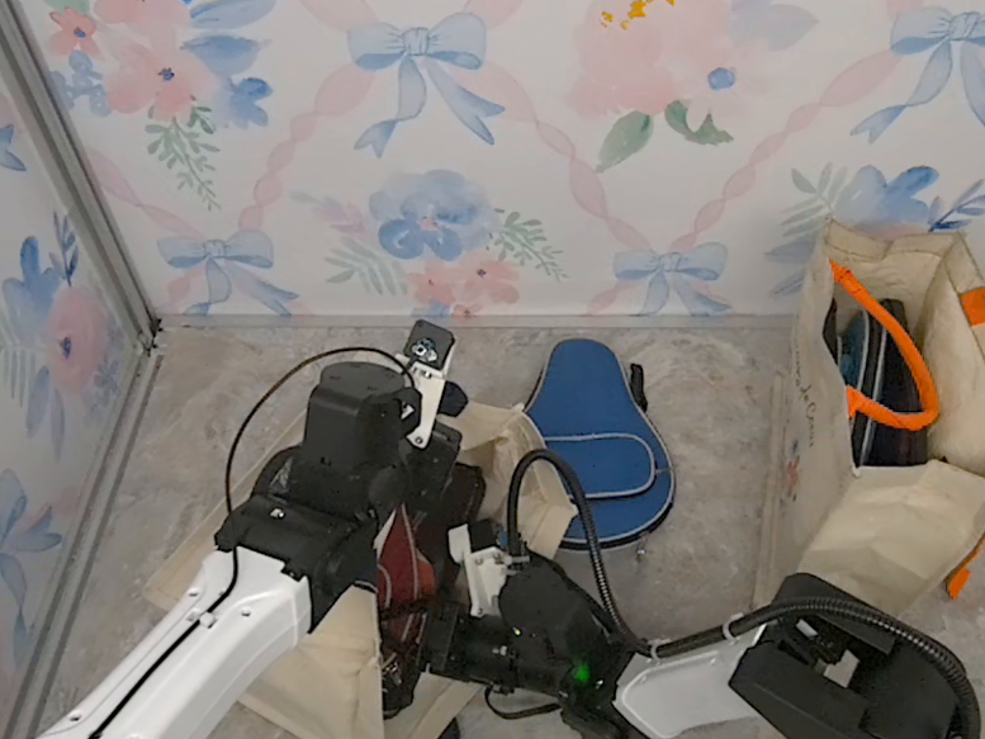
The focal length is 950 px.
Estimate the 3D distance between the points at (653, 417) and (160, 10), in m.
0.682
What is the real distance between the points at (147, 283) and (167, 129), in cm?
24.1
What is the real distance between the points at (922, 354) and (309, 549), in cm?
66.3
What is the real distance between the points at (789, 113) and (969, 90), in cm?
18.9
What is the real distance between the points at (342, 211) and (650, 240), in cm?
37.8
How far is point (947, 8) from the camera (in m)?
0.949
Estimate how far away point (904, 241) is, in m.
0.965
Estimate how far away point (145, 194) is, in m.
1.114
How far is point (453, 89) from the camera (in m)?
1.015
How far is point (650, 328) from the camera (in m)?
1.237
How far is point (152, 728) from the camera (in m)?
0.467
